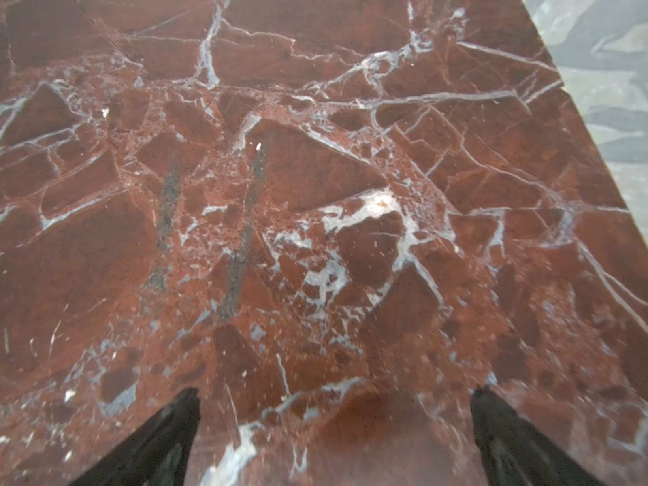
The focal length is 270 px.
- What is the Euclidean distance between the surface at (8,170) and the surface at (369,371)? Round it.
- 24 cm
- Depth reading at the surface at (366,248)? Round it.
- 17 cm
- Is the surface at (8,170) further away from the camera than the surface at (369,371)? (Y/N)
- Y
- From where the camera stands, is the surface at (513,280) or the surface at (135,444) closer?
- the surface at (135,444)
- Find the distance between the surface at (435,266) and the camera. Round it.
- 17 cm
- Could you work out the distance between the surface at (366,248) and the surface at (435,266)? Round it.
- 4 cm
